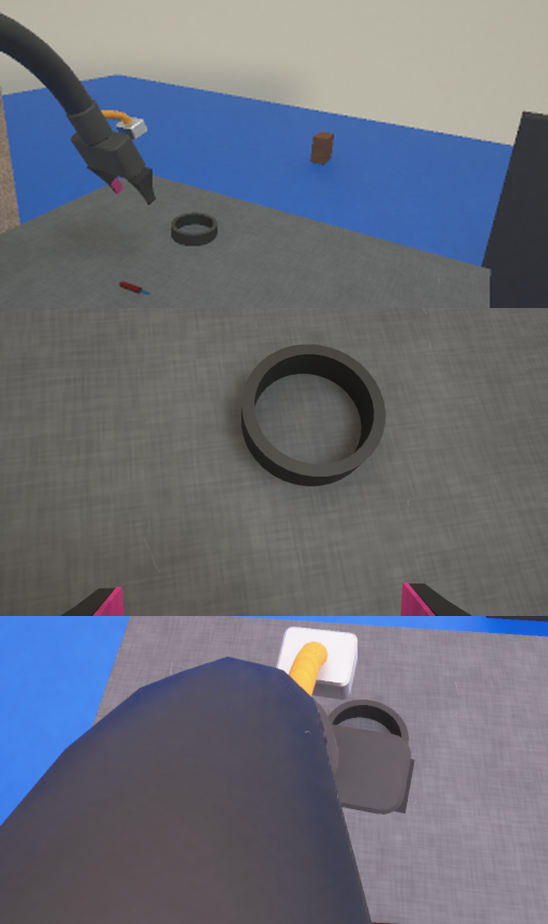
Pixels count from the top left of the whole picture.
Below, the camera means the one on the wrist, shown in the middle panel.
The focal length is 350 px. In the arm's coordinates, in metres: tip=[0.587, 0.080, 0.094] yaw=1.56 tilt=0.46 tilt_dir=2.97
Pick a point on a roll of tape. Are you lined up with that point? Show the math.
Roll of tape: pixel (328, 370)
Spot straight below the gripper: (249, 592)
Offset right in the image ≈ 0.054 m
Offset up in the image ≈ 0.145 m
Image right, in the arm's axes = (cos(yaw), sin(yaw)) = (cos(1.56), sin(1.56)) = (0.011, 1.000)
Image up, in the arm's axes = (-sin(yaw), cos(yaw)) = (-1.000, 0.011)
Move = offset right × image right + offset up × image up = 0.054 × (0.011, 1.000) + 0.145 × (-1.000, 0.011) = (-0.144, 0.056) m
Goal = tip + move = (0.587, 0.080) + (-0.144, 0.056) = (0.443, 0.136) m
Length of the move = √((-0.144)² + 0.056²) = 0.155 m
Lined up (within 0.02 m)? 0.155 ≥ 0.02, so no
